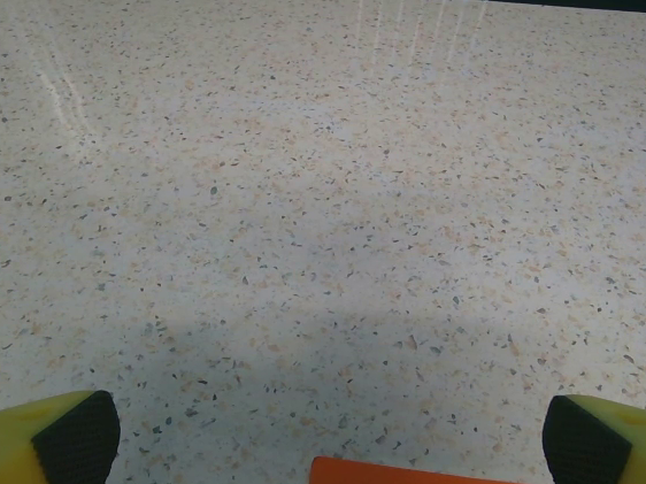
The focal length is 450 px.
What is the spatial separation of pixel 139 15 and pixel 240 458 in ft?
1.103

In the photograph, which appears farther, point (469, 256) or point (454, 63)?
point (454, 63)

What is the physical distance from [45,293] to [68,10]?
26.9 cm

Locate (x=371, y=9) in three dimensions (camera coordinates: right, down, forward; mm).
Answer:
(39, -186, 362)

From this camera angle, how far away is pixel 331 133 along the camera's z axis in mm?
260

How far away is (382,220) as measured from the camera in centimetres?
21.9

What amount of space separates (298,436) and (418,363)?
5.3 centimetres

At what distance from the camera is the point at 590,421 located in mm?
76

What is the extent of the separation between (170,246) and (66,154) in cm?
9.4

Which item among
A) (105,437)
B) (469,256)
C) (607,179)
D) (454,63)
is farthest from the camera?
(454,63)

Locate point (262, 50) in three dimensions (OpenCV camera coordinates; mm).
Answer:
(-43, -135, 318)

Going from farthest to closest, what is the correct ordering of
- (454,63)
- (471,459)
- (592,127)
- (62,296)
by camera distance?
(454,63), (592,127), (62,296), (471,459)

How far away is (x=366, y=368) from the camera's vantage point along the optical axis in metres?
0.170

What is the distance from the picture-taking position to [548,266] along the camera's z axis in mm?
204

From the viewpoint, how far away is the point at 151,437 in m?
0.152

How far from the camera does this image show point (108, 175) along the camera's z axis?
23.3cm

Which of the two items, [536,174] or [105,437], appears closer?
[105,437]

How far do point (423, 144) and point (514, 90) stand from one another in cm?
9.0

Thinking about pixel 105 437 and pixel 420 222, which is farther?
pixel 420 222

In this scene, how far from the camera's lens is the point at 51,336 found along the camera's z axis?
0.571 feet

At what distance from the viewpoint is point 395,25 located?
346mm

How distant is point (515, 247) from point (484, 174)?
1.99 inches

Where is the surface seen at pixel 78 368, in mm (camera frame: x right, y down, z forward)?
(-92, 48, 166)
